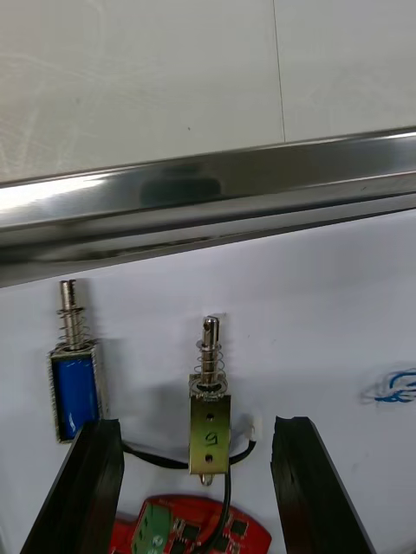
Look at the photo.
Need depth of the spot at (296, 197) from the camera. It's roughly 98 millimetres from the lens.
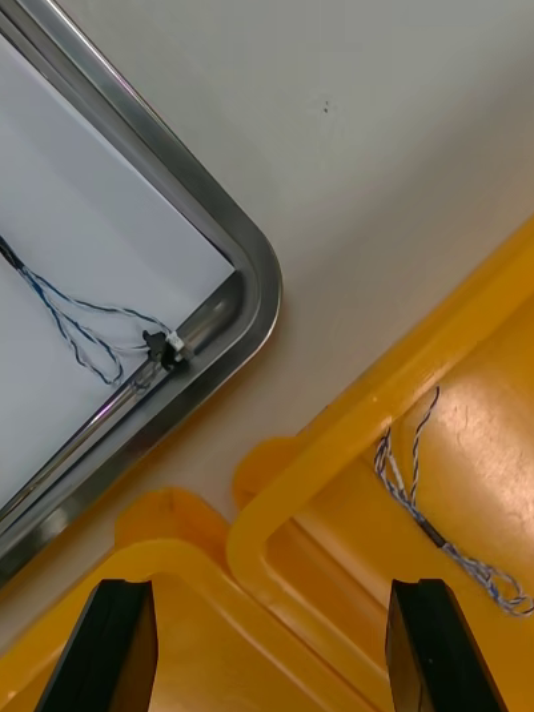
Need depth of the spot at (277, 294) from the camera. It's roughly 232 millimetres from the lens.
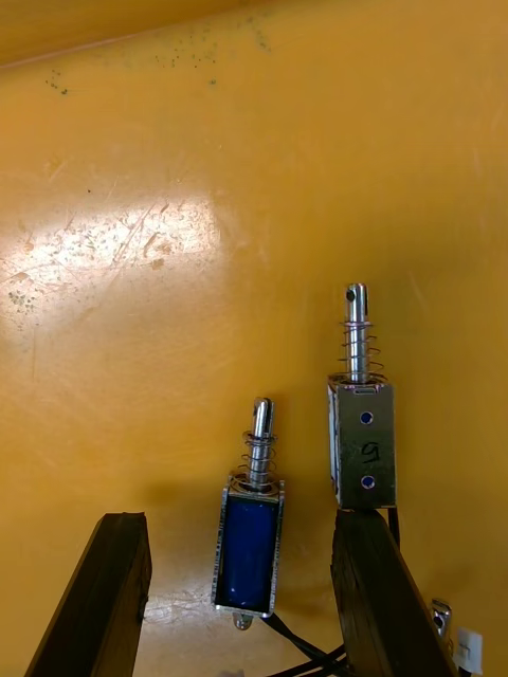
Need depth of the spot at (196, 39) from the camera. It's roughly 104 millimetres from the lens.
